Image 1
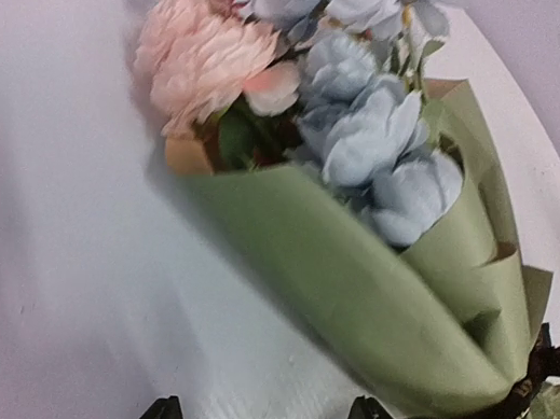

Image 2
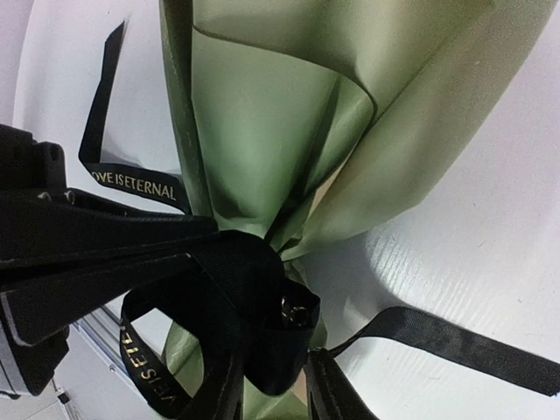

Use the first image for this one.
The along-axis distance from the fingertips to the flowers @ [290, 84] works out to 114 mm.
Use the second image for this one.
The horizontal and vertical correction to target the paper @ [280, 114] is 0 mm left and 74 mm up.
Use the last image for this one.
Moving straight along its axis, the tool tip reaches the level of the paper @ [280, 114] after 35 mm.
